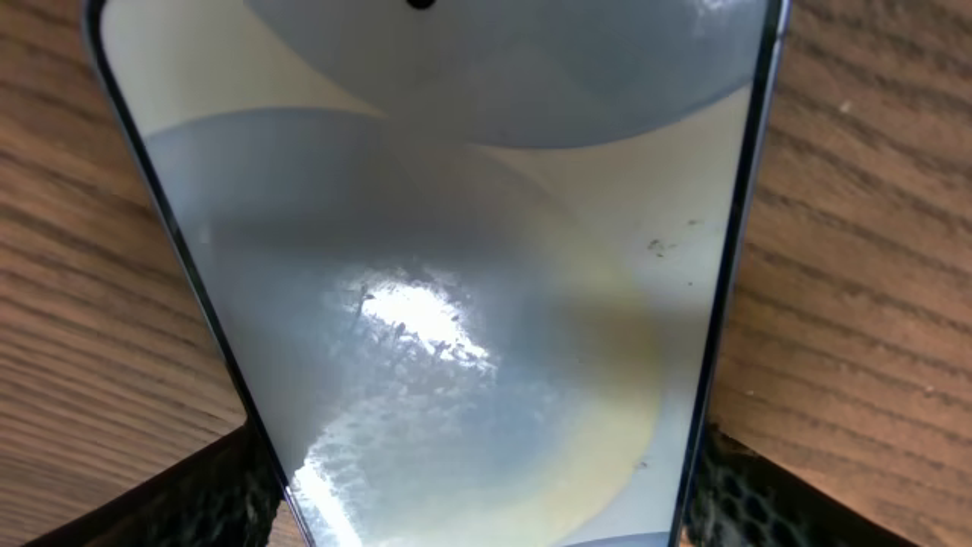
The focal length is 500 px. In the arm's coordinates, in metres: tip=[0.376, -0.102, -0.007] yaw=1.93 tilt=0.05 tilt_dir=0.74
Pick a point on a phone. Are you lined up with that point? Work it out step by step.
Phone: pixel (447, 172)
Going straight down, the gripper lands at: (482, 448)
Error right in the picture ≈ -0.005 m
Error up in the picture ≈ 0.055 m
Picture right, in the arm's axes = (cos(yaw), sin(yaw)) = (cos(1.93), sin(1.93)) = (-0.352, 0.936)
Picture up, in the arm's axes = (-sin(yaw), cos(yaw)) = (-0.936, -0.352)
Move = error right × picture right + error up × picture up = -0.005 × (-0.352, 0.936) + 0.055 × (-0.936, -0.352) = (-0.050, -0.024) m
Target = tip + move = (0.376, -0.102) + (-0.050, -0.024) = (0.326, -0.126) m
Length of the move = √((-0.050)² + (-0.024)²) = 0.055 m
Lined up (within 0.02 m)? 0.055 ≥ 0.02, so no
